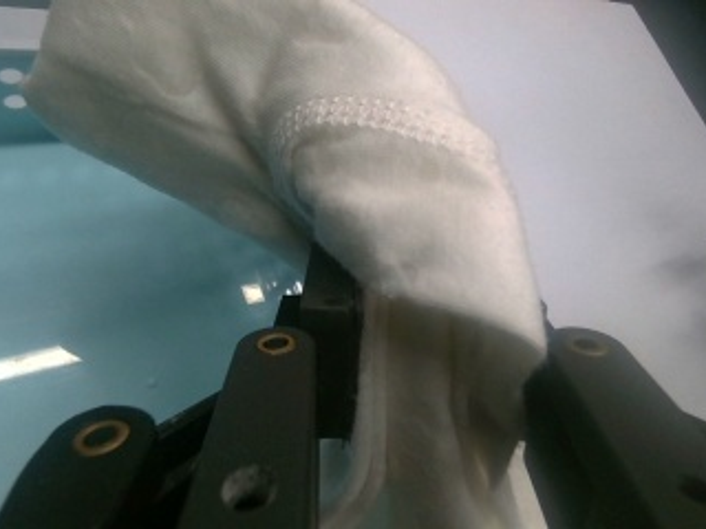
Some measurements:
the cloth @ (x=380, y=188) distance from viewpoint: 3 in.
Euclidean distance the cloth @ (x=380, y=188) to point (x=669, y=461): 2 in.
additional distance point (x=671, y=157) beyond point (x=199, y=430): 18 in.
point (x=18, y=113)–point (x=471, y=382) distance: 9 in.
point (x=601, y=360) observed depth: 3 in.
